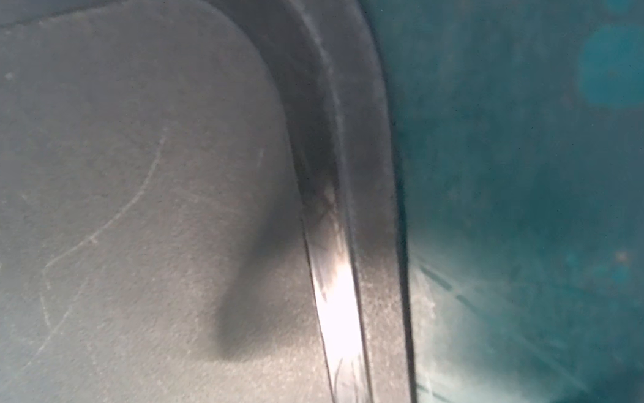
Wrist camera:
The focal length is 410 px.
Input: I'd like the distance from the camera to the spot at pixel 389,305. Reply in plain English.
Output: The depth of the spot at pixel 389,305 is 88 mm.
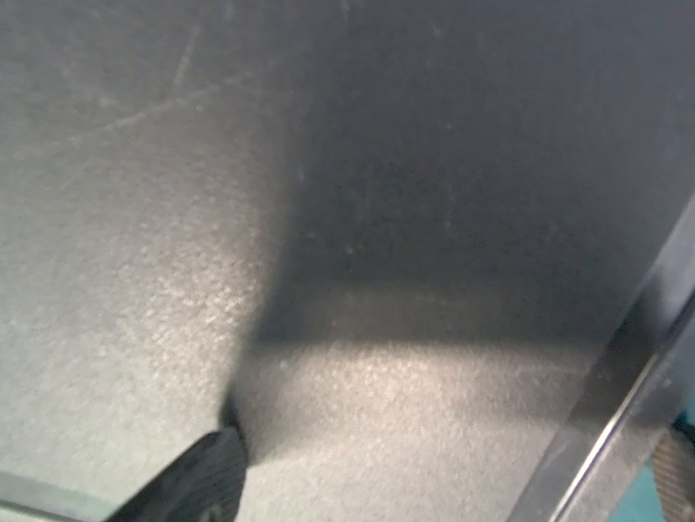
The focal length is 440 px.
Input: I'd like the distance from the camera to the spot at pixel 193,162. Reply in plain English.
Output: The depth of the spot at pixel 193,162 is 79 mm.
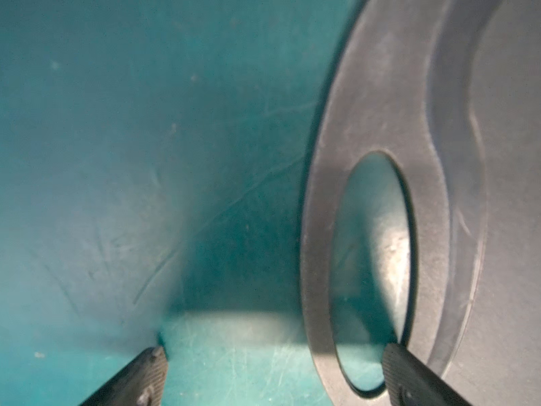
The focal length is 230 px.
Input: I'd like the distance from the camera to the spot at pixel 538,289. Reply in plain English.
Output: The depth of the spot at pixel 538,289 is 76 mm.
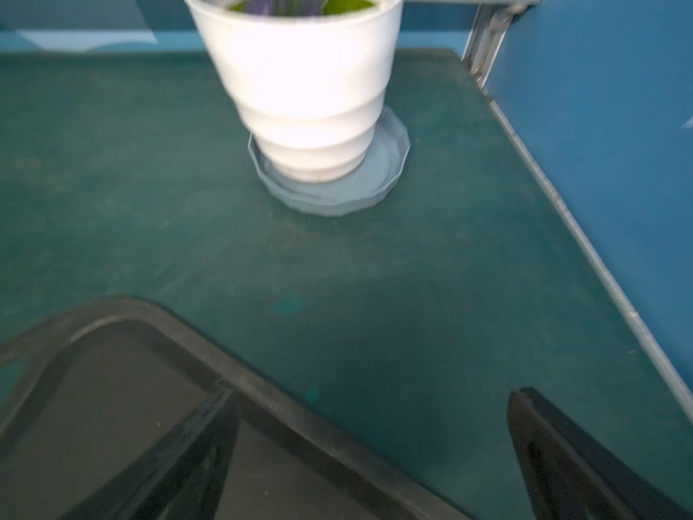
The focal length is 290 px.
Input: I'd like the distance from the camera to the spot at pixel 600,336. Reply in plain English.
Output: The depth of the spot at pixel 600,336 is 200 mm.
